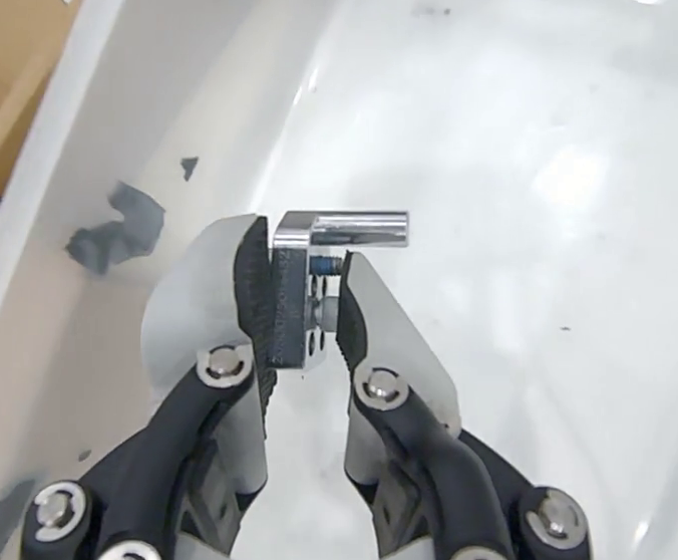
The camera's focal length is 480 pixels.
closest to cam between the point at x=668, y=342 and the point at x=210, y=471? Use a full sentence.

Out of the point at x=668, y=342 and the point at x=210, y=471, closest to the camera is the point at x=210, y=471.

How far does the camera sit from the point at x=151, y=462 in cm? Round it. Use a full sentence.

Seen from the camera, the point at x=151, y=462 lies at a depth of 7 centimeters.

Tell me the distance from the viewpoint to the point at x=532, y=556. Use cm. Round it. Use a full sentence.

From the viewpoint of this photo, the point at x=532, y=556 is 7 centimeters away.

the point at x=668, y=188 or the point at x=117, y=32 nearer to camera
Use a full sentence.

Depth-wise, of the point at x=668, y=188 and the point at x=117, y=32, the nearer is the point at x=117, y=32.

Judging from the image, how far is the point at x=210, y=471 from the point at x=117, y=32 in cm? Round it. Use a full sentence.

The segment joining the point at x=210, y=471 and the point at x=117, y=32 has a length of 11 centimeters.

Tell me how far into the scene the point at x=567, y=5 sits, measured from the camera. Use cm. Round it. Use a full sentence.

The photo places the point at x=567, y=5 at a depth of 17 centimeters.

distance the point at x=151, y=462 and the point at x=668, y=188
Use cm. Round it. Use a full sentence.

Measured in 3D, the distance from the point at x=151, y=462 to the point at x=668, y=188 is 17 centimeters.

